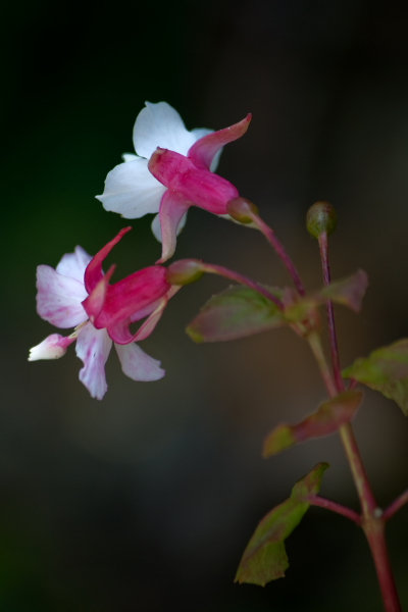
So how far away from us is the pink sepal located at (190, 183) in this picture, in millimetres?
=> 196mm.
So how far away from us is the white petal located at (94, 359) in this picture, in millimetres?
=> 186mm.
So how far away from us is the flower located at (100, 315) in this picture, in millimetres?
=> 188mm.
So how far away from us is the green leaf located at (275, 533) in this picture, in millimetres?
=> 172mm.
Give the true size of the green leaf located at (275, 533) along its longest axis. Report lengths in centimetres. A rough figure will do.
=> 3cm.
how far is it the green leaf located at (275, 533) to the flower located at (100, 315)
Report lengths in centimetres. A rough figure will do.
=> 6cm.
